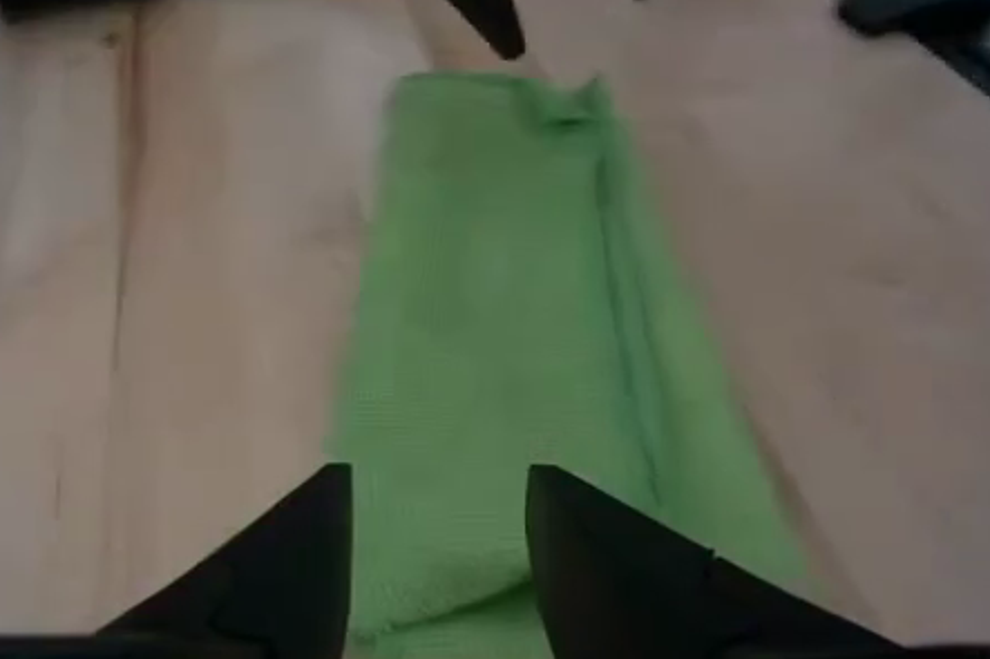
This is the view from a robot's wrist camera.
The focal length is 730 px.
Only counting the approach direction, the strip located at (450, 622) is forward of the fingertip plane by 4.6 cm.
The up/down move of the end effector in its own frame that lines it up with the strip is 5.8 cm down.
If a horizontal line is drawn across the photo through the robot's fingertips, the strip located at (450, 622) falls below it.
